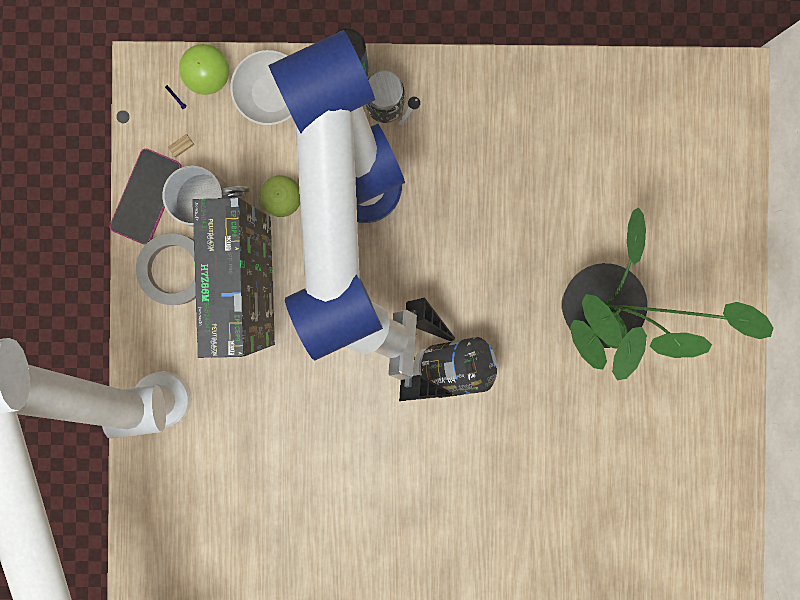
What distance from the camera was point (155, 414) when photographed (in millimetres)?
1204

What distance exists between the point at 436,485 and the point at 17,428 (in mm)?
730

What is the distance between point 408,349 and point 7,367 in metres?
0.56

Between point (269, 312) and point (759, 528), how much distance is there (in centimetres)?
84.6

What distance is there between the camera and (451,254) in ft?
4.55

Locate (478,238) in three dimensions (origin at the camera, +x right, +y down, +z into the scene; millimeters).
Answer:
(125, -98, 1386)

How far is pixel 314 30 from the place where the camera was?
2257mm

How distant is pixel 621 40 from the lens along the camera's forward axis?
2256 mm

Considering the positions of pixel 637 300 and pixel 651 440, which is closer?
pixel 637 300

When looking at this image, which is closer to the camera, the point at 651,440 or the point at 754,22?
the point at 651,440

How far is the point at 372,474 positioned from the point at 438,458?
108 mm

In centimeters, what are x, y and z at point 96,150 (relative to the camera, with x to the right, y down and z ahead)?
(-78.5, -38.7, 225.9)

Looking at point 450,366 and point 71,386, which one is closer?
point 71,386

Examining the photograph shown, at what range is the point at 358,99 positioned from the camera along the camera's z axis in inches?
39.61

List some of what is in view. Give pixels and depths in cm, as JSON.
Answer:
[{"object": "mug", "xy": [194, 187], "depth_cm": 138.2}]

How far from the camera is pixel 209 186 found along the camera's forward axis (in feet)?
4.53

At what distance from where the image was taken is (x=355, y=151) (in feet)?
3.61

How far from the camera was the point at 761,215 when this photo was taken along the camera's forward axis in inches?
54.53
